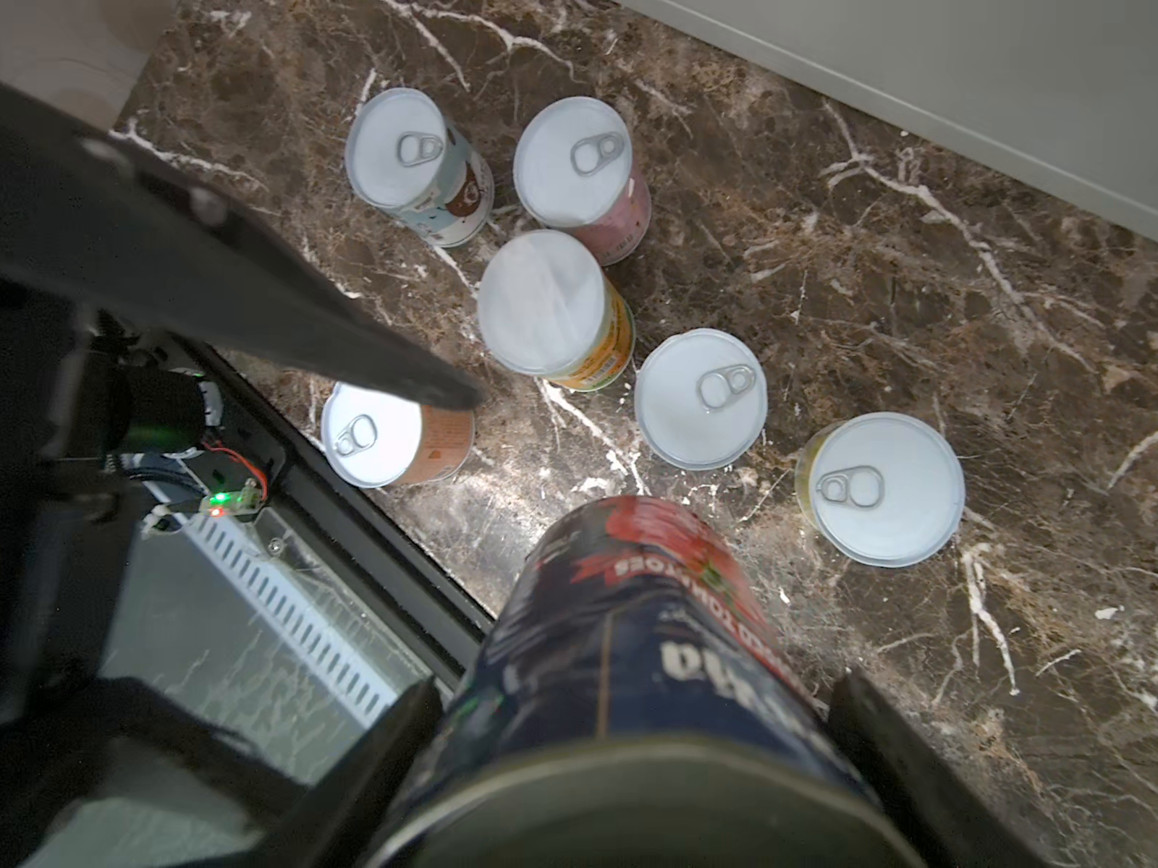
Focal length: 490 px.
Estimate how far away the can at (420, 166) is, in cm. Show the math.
Physical size ~ 7.0 cm
Opposite edges: (389, 215), (451, 121)
Apparent size = sqrt((451 - 389)**2 + (215 - 121)**2) = 113 px
Distance = focal length * physical size / apparent size = 490 * 7.0 / 113 = 30.4 cm
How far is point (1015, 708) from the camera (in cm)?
29.0
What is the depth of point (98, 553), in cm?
11.3
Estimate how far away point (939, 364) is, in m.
0.306
